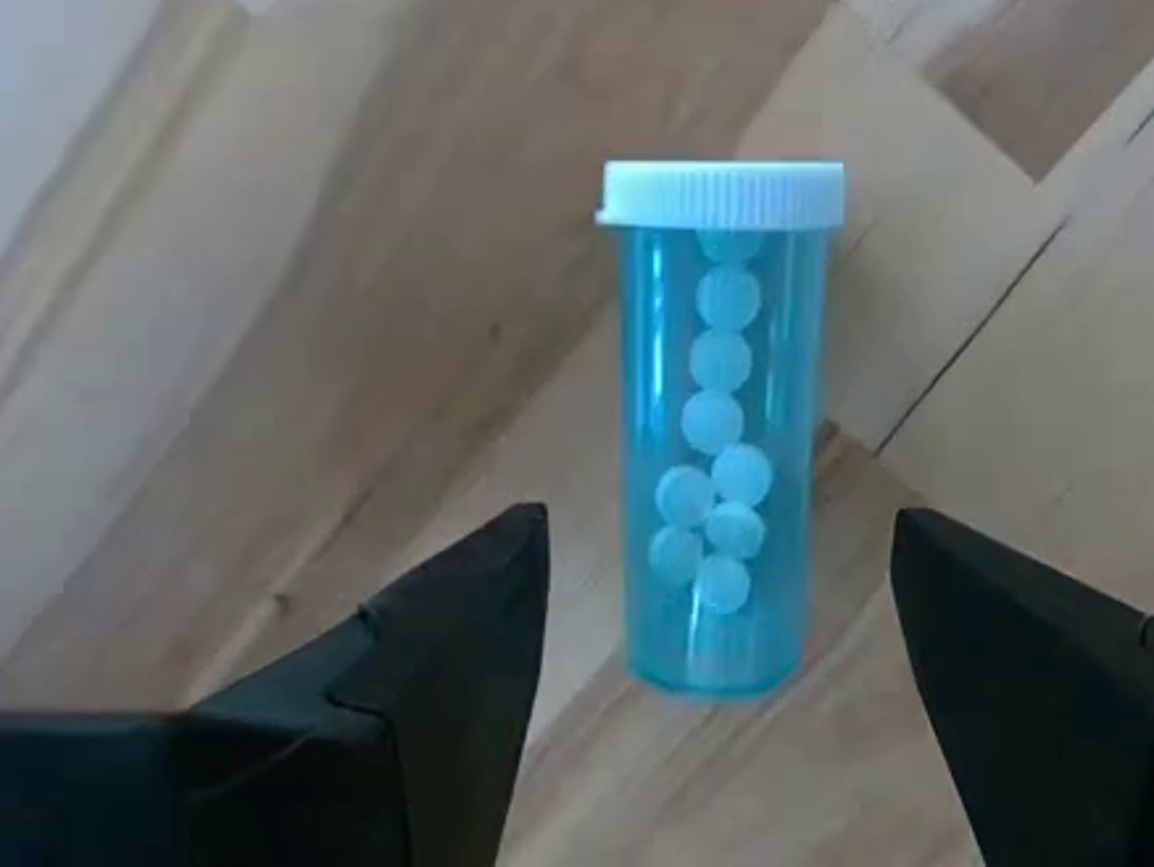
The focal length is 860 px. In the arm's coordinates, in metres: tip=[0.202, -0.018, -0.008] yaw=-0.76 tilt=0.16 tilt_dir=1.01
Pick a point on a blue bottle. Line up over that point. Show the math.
Blue bottle: pixel (733, 607)
Spot straight below the gripper: (737, 548)
Gap right in the image ≈ 0.000 m
Gap up in the image ≈ -0.004 m
Image right, in the arm's axes = (cos(yaw), sin(yaw)) = (cos(-0.76), sin(-0.76)) = (0.725, -0.689)
Image up, in the arm's axes = (-sin(yaw), cos(yaw)) = (0.689, 0.725)
Move = gap right × image right + gap up × image up = 0.000 × (0.725, -0.689) + (-0.004) × (0.689, 0.725) = (-0.003, -0.003) m
New position = tip + move = (0.202, -0.018) + (-0.003, -0.003) = (0.199, -0.021) m
Distance to move = √((-0.003)² + (-0.003)²) = 0.004 m
Lined up before moving (within 0.02 m)? 0.004 < 0.02, so yes
